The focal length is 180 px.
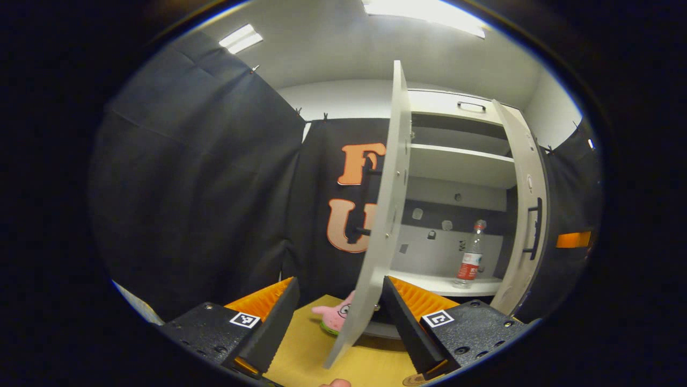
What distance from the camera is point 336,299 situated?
2.917 ft

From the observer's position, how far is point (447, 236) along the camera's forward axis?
586 millimetres

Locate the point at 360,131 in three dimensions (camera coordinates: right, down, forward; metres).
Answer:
(0.123, -0.484, 1.066)

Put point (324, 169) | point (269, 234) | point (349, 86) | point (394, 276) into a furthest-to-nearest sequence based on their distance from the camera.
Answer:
1. point (349, 86)
2. point (324, 169)
3. point (269, 234)
4. point (394, 276)

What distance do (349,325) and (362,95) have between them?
1.711 m

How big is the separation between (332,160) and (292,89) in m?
1.447

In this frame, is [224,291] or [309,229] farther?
[309,229]

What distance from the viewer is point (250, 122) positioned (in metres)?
0.678

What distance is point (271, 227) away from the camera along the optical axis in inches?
35.11

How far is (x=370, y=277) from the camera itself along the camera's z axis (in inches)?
7.04

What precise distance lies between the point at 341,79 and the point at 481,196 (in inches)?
73.98

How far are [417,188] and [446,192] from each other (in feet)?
0.430

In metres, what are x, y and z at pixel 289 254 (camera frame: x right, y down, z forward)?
(-0.330, 0.409, 0.968)

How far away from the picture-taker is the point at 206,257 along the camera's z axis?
49.7 cm

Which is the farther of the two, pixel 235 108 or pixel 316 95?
pixel 316 95

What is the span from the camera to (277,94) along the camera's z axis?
0.819 meters

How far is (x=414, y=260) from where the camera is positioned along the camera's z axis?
609mm

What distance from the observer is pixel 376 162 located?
0.972 metres

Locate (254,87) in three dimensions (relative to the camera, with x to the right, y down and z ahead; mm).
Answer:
(-452, -631, 621)

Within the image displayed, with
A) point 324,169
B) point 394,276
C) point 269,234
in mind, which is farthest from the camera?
point 324,169

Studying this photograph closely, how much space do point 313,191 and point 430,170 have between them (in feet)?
2.299

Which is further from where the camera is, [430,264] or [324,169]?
[324,169]

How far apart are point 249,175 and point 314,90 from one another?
1447 millimetres
